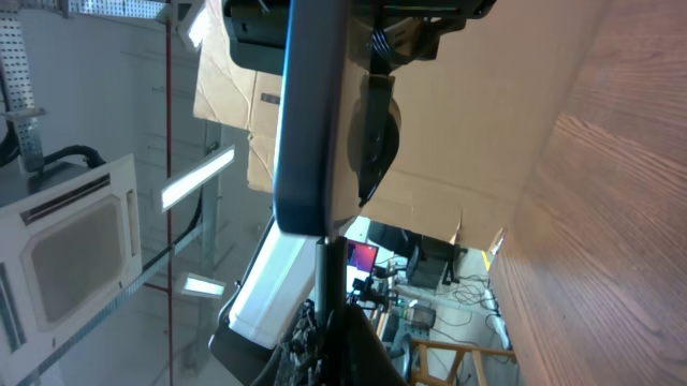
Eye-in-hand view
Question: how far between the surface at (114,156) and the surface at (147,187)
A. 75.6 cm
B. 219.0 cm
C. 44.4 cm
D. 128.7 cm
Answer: C.

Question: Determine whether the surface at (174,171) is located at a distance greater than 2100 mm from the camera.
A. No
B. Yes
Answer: B.

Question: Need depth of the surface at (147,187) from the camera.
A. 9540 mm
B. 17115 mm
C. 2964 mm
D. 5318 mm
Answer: C.

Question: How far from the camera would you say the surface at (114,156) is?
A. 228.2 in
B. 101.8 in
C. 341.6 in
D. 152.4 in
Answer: B.

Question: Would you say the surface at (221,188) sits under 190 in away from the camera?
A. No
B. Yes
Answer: B.

